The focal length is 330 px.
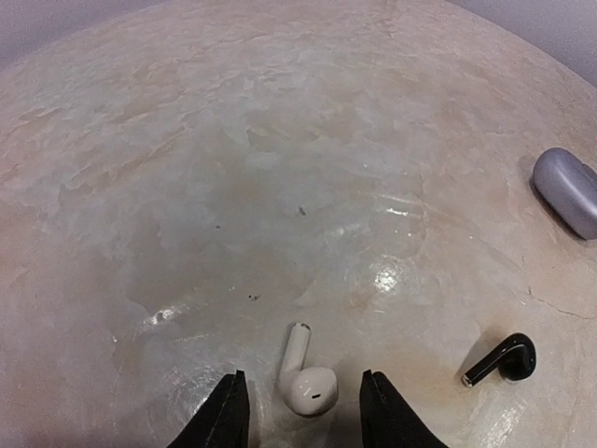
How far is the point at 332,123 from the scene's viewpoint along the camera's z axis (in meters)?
0.188

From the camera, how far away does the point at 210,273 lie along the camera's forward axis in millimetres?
124

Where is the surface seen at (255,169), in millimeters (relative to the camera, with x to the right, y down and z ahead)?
(-22, -27, 160)

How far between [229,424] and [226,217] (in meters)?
0.090

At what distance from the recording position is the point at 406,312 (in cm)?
11.9

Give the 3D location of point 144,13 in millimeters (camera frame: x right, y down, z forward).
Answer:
(-199, -271, 331)

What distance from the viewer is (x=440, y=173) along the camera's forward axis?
168 mm

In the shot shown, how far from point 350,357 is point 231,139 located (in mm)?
126

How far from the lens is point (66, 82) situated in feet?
0.721

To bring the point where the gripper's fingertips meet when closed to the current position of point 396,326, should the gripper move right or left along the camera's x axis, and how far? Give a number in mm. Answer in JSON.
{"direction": "right", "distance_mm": 35}

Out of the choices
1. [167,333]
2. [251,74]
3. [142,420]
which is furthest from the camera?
[251,74]

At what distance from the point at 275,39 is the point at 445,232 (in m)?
0.228

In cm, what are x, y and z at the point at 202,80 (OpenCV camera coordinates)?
(-6.9, -10.2, 21.3)

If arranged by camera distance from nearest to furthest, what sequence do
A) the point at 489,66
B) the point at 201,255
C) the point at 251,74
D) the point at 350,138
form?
the point at 201,255, the point at 350,138, the point at 251,74, the point at 489,66

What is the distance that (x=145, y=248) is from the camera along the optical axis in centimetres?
12.9

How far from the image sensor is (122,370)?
0.098 m

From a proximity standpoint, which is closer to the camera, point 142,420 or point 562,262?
point 142,420

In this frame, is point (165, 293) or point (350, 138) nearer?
point (165, 293)

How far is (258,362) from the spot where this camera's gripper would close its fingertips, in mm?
19

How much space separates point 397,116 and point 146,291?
17.5 centimetres

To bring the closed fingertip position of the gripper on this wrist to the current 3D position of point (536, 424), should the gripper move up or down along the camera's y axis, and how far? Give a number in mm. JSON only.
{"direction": "down", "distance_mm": 28}

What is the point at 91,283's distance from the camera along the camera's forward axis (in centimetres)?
11.6

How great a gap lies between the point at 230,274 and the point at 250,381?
4.2 centimetres

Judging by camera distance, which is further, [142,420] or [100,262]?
[100,262]

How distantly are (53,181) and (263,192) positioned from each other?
0.123m

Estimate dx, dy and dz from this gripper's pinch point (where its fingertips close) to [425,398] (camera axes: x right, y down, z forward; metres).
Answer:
(0.043, 0.010, 0.004)

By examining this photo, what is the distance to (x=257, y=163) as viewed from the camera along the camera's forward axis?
0.533ft
